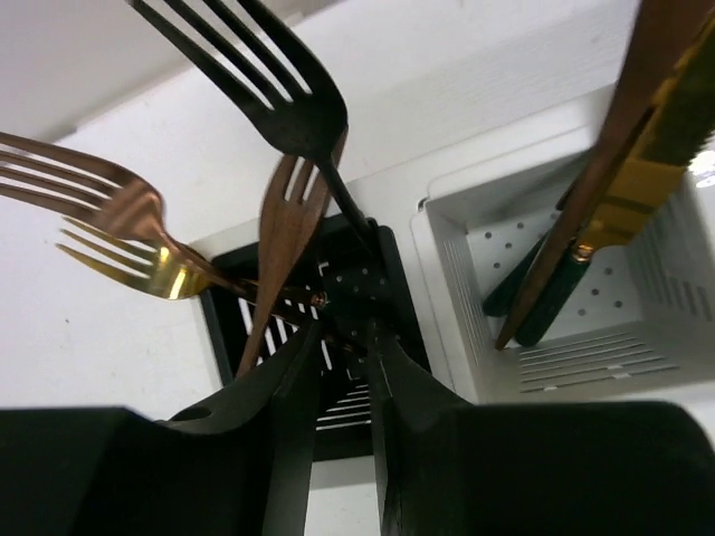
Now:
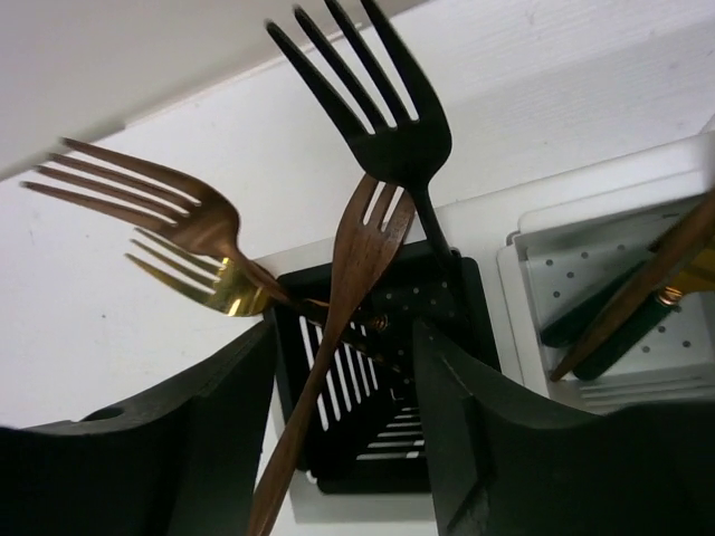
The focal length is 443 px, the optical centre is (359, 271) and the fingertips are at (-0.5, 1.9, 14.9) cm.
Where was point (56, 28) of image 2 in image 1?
out of view
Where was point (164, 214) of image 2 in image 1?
[83, 200]
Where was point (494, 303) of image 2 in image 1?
[411, 270]
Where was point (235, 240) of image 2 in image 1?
[160, 222]
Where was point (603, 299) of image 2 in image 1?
[529, 263]
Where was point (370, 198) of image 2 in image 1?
[290, 176]
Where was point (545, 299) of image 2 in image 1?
[487, 271]
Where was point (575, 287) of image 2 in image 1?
[514, 257]
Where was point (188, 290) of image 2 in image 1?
[125, 278]
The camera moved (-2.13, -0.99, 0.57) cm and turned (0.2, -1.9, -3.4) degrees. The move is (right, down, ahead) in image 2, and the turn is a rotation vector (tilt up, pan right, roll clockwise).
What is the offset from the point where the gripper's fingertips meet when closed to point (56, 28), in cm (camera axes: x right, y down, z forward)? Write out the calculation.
In image 1: out of view, so can't triangulate
Depth by eye ≈ 25.6 cm
Right of the camera ≈ -17.8 cm
Down from the camera ≈ -14.2 cm
From the fingertips = (right, down, depth) - fingertips = (-17.8, -14.2, 25.6) - (-0.5, 1.9, 14.9) = (-17.3, -16.1, 10.7) cm
Would the fingertips close on that exact spot? no
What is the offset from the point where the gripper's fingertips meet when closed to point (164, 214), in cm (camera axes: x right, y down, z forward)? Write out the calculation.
In image 1: (83, 200)
Lens distortion: small
Corrected for the turn = (83, 200) rotated by (-0.2, 1.9, 3.4) degrees = (108, 187)
Disparity in x = 108 - 164 = -56 px
Pixels from centre = 108 - 359 = -251 px
Depth = (focal length * move right - pixels from centre * move ahead) / disparity = (443 * (-2.13) - (-251) * 0.57) / (-56) = (-943.59 - (-143.07)) / (-56) = -800.52 / (-56) = 14.3 cm
Right of the camera = (x - centre x) * depth / focal length = (164 - 359) * 14.3 / 443 = -6.3 cm
Down from the camera = (y - centre y) * depth / focal length = (214 - 271) * 14.3 / 443 = -1.8 cm
From the fingertips = (right, down, depth) - fingertips = (-6.3, -1.8, 14.3) - (-0.5, 1.9, 14.9) = (-5.8, -3.7, -0.6) cm
Would the fingertips close on that exact spot? no
